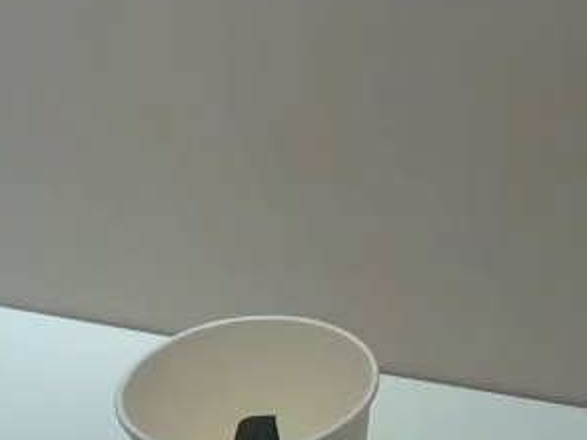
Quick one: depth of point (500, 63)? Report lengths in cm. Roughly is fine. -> About 38 centimeters.
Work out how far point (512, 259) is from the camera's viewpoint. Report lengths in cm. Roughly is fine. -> About 42 centimeters.
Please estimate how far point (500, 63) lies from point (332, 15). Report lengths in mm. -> About 92 millimeters.
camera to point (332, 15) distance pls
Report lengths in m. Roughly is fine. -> About 0.41 meters.
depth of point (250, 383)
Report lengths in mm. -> About 319 millimeters.
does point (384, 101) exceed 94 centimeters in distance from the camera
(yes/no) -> No.
